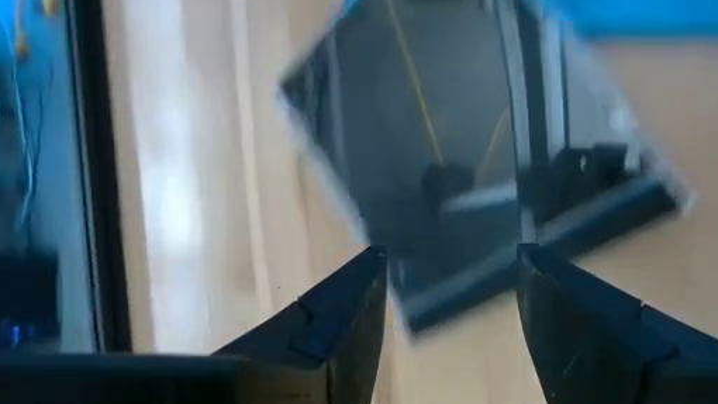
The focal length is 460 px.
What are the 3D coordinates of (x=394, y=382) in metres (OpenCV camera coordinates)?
(0.018, 0.086, 0.219)

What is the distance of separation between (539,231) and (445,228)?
0.040m

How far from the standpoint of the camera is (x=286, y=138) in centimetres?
25.5

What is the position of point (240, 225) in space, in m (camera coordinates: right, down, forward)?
(-0.071, 0.014, 0.280)

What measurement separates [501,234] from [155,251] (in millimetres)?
254

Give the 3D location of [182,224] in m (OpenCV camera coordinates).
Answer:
(-0.117, 0.015, 0.314)

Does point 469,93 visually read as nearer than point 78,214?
Yes

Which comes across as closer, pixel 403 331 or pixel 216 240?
pixel 403 331

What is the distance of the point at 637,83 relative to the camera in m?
0.153

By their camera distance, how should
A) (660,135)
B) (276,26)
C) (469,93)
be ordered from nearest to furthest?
(660,135)
(469,93)
(276,26)

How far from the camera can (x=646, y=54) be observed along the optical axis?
15.1cm

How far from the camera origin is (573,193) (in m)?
0.159

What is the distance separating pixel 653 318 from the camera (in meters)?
0.064

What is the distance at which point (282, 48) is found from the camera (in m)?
0.254

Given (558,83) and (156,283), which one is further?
(156,283)

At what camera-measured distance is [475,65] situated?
7.15 inches

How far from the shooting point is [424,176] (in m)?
0.197

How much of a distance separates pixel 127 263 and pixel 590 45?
1.113 feet

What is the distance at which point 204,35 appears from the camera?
29.3 centimetres

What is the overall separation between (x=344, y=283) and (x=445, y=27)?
14.2 centimetres

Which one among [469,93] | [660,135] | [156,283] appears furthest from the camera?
[156,283]

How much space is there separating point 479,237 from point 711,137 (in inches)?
3.47

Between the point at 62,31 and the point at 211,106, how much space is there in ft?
0.546
